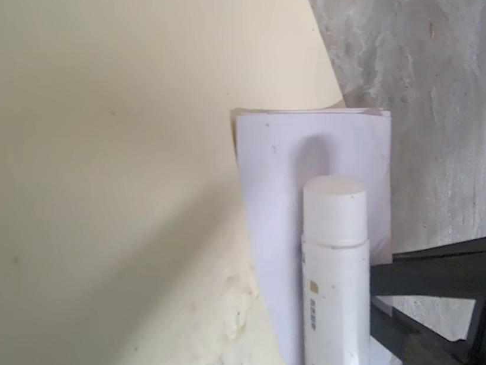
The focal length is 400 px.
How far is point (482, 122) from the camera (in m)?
0.309
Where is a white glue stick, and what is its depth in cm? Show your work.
Location: (337, 246)
Edges: (304, 314), (369, 313)
Size in pixels = √((369 − 304)² + (314 − 313)²) = 65 px
Real size ≈ 2.5 cm
Distance from the camera = focal length × real size / size in pixels = 400 × 2.5 / 65 = 15.4 cm
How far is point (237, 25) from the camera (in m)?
0.128
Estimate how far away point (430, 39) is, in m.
0.235
